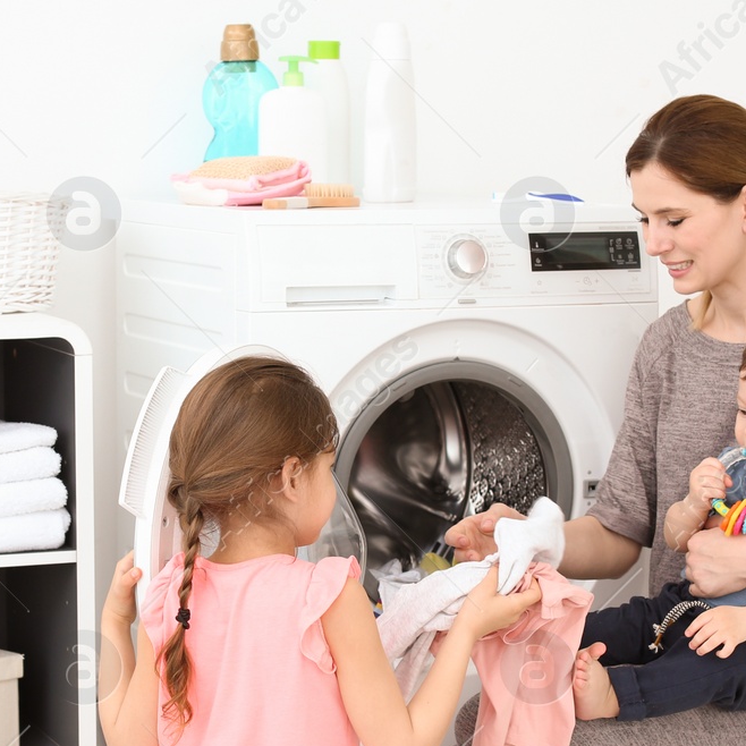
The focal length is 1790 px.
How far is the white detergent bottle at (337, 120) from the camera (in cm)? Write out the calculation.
Endpoints: (322, 40), (340, 183)
Real size ≈ 22.8 cm
Size in pixels = √((340 − 322)² + (183 − 40)²) = 144 px
Distance from the camera = focal length × real size / size in pixels = 1790 × 22.8 / 144 = 283.4 cm
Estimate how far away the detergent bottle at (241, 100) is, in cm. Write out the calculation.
Endpoints: (250, 24), (209, 160)
Real size ≈ 22.1 cm
Size in pixels = √((250 − 209)² + (160 − 24)²) = 142 px
Distance from the camera = focal length × real size / size in pixels = 1790 × 22.1 / 142 = 278.6 cm
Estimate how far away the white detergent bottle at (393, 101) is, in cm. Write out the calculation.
Endpoints: (390, 22), (390, 202)
Real size ≈ 27.6 cm
Size in pixels = 202 − 22 = 180 px
Distance from the camera = focal length × real size / size in pixels = 1790 × 27.6 / 180 = 274.5 cm
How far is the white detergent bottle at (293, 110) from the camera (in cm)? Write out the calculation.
Endpoints: (284, 56), (321, 180)
Real size ≈ 19.5 cm
Size in pixels = √((321 − 284)² + (180 − 56)²) = 129 px
Distance from the camera = focal length × real size / size in pixels = 1790 × 19.5 / 129 = 270.6 cm
